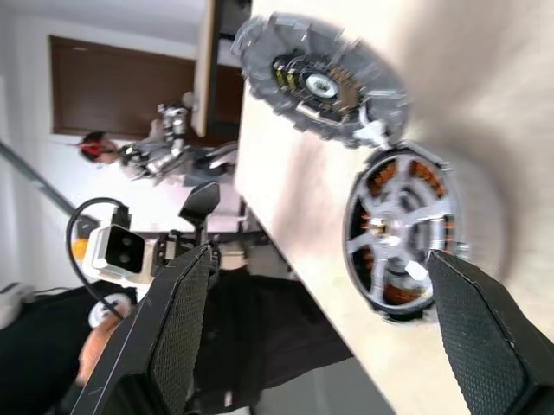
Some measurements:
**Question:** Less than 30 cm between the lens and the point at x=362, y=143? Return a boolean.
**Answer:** true

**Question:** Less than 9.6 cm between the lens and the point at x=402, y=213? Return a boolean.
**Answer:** false

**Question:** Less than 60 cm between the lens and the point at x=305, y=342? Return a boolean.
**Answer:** false

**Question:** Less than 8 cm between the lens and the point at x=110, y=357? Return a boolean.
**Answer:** true

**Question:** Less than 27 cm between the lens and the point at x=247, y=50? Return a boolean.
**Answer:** true

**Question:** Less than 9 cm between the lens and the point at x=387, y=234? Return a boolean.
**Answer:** false

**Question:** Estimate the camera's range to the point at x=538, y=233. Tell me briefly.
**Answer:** I'd estimate 13.7 cm.

